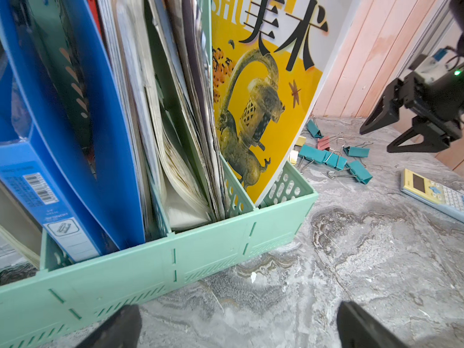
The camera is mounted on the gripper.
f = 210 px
<question>How far is the clips at <333, 158> laterally from where the fingertips are? Answer in a sentence.</question>
<answer>The side offset from the fingertips to the clips at <333, 158> works out to 19.4 centimeters right.</answer>
<question>How far to the left or right of where the gripper is pointing is the mint-green file holder at <171, 265>? Answer in a sentence.</question>
<answer>Lining my fingers up with the mint-green file holder at <171, 265> takes a sideways move of 5.9 centimeters left.</answer>
<question>How much farther forward along the tool axis is the clips at <333, 158> than the fingertips? Answer in a sentence.</question>
<answer>To be level with the clips at <333, 158>, the gripper must still advance 34.8 centimeters.</answer>
<question>What's the approach distance from the fingertips to the mint-green file holder at <171, 265>? Answer in a sentence.</question>
<answer>Depth-wise, along the approach, the mint-green file holder at <171, 265> lies in front of the fingers by 7.5 centimeters.</answer>
